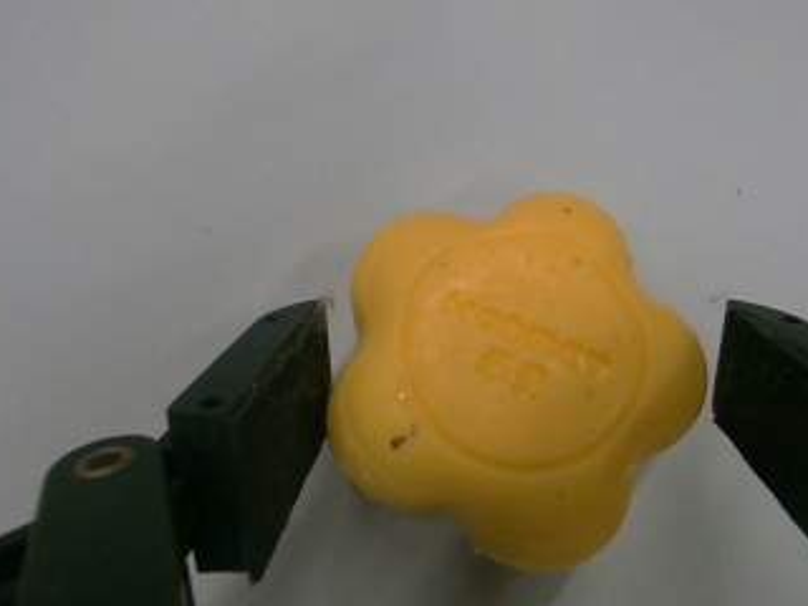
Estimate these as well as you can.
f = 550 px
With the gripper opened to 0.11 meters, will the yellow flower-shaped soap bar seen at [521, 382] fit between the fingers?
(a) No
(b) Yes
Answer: b
